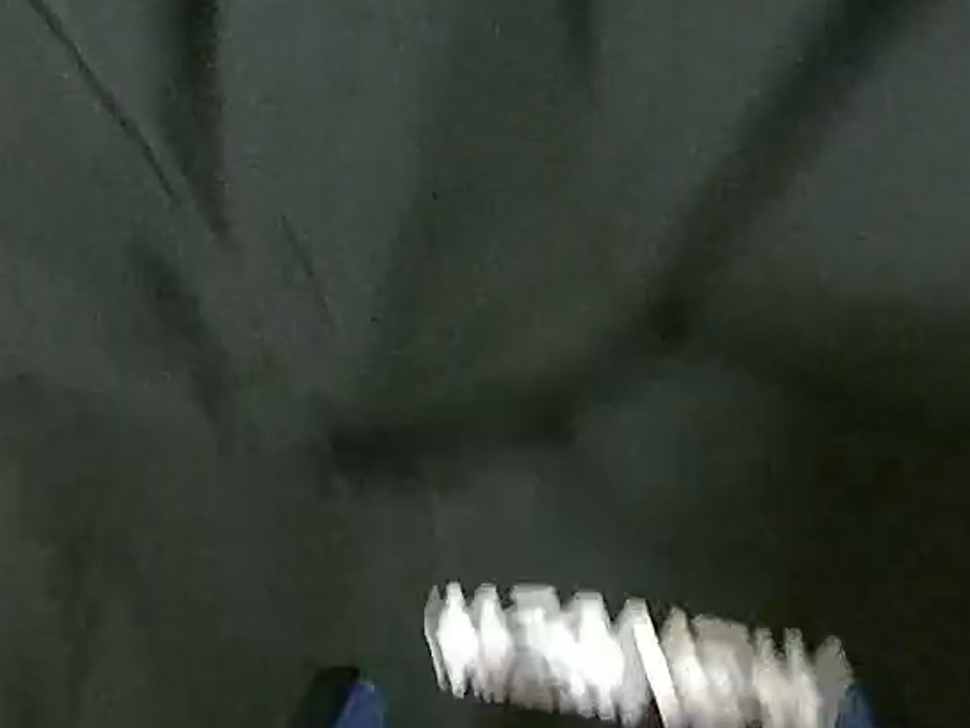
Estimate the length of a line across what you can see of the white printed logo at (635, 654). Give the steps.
Physical size ≈ 2.0 cm
Edge pixels: (623, 724), (645, 604)
Size in pixels = √((645 - 623)² + (724 - 604)²) = 122 px
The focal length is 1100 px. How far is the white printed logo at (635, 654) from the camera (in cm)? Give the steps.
Distance = focal length × physical size / size in pixels = 1100 × 2.0 / 122 = 18.0 cm
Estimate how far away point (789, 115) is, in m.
0.171
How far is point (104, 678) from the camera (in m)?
0.207
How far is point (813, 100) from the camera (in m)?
0.172
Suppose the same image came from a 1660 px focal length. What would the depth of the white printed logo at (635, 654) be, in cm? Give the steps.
Distance = focal length × physical size / size in pixels = 1660 × 2.0 / 122 = 27.2 cm
